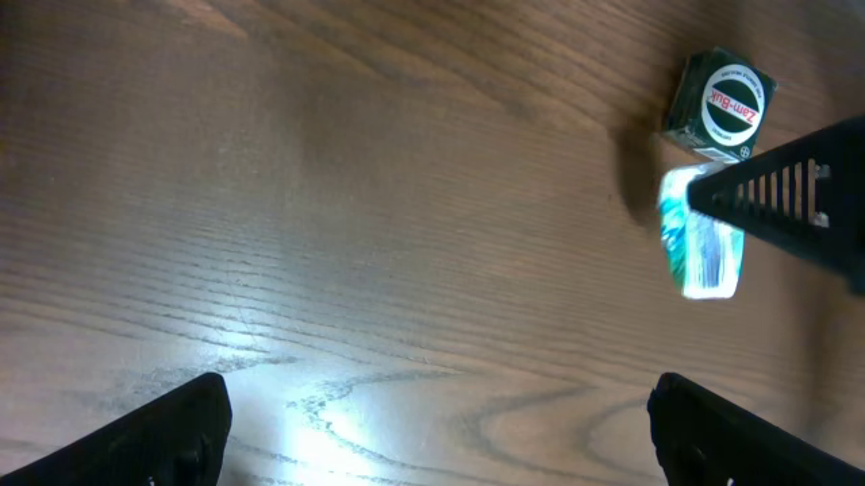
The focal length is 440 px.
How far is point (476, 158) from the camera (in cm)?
29.1
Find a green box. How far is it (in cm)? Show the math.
Location: (725, 92)
Endpoints: (677, 89), (761, 121)
Apparent span = sqrt((761 - 677)**2 + (121 - 89)**2) = 90 px
Physical span ~ 6.5 cm
Distance = focal length * physical span / apparent span = 440 * 6.5 / 90 = 31.8 cm
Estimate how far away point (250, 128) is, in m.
0.253
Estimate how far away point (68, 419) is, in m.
0.247
